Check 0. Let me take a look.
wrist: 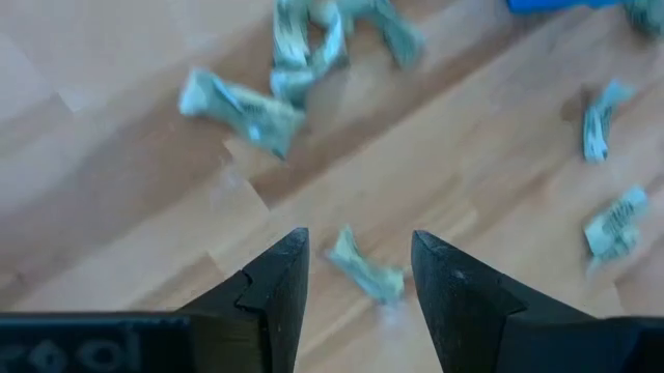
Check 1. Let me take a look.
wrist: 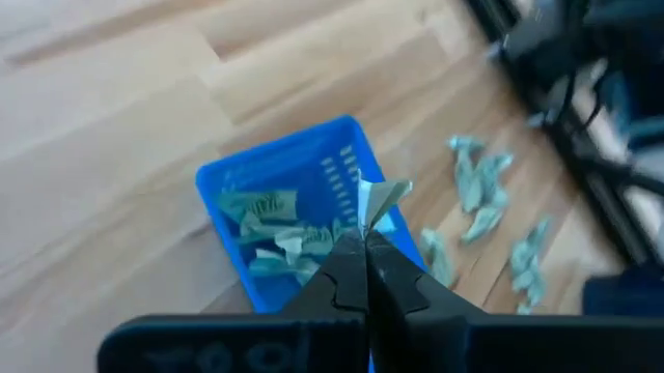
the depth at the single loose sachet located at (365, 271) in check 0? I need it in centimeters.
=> 20.3 cm
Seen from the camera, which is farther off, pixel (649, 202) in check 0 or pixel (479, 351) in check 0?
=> pixel (649, 202) in check 0
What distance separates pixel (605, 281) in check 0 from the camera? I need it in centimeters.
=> 28.3 cm
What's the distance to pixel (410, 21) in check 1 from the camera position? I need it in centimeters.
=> 37.1 cm
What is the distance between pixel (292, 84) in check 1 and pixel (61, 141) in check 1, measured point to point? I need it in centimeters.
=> 16.2 cm
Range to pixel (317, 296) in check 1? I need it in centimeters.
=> 6.4 cm
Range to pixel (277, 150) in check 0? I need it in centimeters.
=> 18.1 cm
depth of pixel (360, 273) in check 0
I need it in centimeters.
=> 20.4 cm
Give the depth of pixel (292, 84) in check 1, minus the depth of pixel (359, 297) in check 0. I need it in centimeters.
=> 6.9 cm
